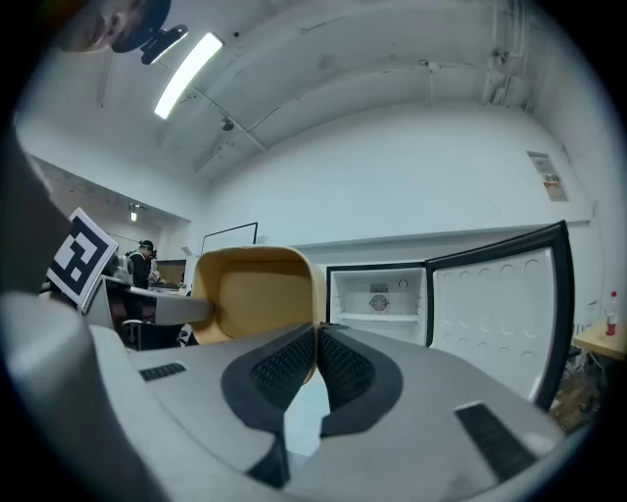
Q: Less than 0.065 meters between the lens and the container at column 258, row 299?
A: No
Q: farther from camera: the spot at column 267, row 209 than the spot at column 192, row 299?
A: Yes
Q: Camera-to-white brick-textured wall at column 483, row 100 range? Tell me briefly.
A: I don't see a white brick-textured wall.
